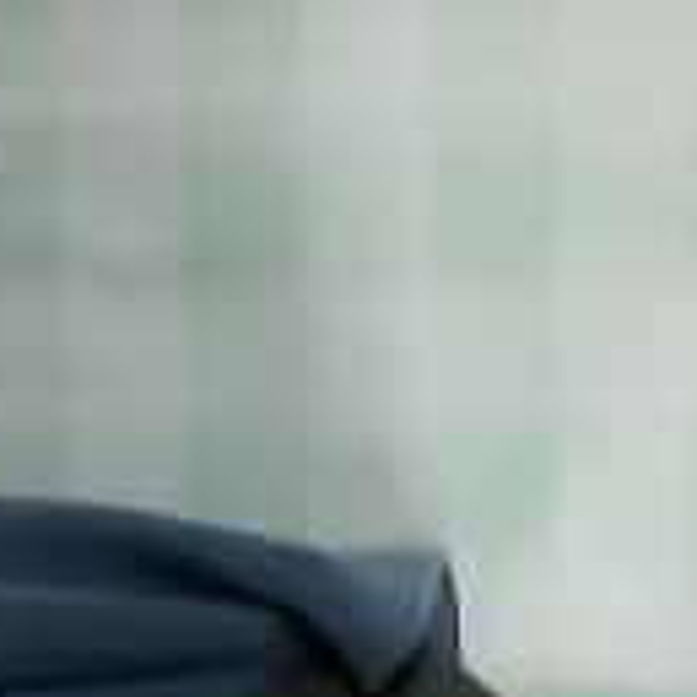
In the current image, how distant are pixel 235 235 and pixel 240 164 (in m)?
0.022

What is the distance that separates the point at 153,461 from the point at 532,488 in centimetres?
12.2

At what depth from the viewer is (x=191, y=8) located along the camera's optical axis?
0.403 meters

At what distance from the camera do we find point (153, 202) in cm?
40.3

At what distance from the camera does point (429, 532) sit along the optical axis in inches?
15.40

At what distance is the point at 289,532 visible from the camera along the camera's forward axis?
39.7cm

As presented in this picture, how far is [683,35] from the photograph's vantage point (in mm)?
384

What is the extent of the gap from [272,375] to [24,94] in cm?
12.3

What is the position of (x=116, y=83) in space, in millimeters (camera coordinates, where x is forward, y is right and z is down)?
(406, -75, -85)

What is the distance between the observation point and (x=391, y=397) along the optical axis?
15.48 inches

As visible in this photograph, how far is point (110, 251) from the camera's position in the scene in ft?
1.329

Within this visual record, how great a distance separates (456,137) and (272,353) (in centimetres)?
8.9

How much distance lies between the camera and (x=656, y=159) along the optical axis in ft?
1.261

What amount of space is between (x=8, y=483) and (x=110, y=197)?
3.96 inches

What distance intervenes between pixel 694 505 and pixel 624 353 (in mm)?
52

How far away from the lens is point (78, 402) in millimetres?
407

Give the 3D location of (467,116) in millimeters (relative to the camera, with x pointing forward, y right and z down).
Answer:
(391, 37, -72)

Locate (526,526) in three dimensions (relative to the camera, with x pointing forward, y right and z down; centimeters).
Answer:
(38.7, 5.6, 5.6)
